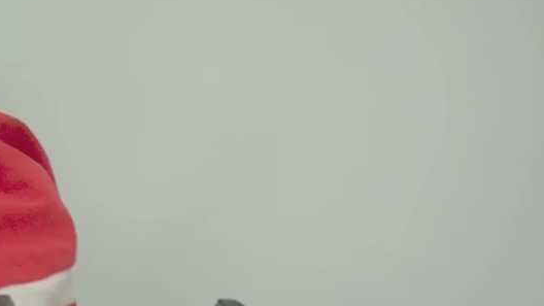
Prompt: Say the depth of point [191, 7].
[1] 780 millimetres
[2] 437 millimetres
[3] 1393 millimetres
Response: 1

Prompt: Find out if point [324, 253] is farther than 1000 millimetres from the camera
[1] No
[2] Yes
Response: 1

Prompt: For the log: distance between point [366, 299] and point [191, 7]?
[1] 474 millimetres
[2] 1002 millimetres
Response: 1

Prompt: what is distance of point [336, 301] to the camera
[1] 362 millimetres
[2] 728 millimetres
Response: 2

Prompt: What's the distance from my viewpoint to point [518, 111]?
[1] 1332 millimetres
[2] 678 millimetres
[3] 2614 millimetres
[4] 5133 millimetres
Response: 2

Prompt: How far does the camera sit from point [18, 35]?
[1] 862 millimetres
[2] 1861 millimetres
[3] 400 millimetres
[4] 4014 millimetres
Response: 1

